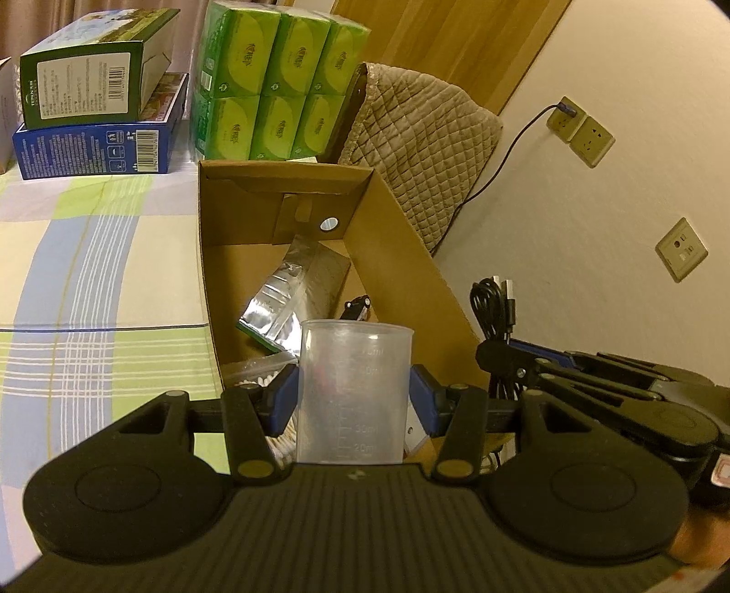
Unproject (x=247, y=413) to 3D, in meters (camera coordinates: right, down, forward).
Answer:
(-0.029, 0.033, 0.084)

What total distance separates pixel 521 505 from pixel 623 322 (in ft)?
2.27

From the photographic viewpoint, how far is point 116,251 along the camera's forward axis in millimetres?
348

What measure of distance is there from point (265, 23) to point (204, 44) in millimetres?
93

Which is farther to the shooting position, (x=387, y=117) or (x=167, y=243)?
(x=387, y=117)

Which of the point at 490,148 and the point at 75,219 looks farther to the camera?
the point at 490,148

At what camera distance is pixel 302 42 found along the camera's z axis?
0.39m

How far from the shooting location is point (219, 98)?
39.4 centimetres

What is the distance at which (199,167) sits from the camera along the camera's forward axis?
0.30 metres

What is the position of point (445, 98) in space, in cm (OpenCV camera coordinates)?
(19.5, -41.4, 63.9)

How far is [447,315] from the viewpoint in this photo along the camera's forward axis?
31.5 cm

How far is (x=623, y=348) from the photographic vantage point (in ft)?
1.70

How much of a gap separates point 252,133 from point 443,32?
450 mm

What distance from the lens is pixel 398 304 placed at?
0.39m

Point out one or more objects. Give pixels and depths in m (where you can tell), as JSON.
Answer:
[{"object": "open cardboard box", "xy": [402, 269], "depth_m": 0.374}, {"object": "silver foil pouch", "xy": [288, 297], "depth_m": 0.336}, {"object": "striped cloth", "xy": [91, 283], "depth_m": 0.312}, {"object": "clear plastic measuring cup", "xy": [354, 388]}]

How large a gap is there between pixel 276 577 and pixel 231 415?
0.05m

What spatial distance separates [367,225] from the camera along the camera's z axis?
1.409ft

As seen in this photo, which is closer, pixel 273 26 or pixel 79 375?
pixel 79 375
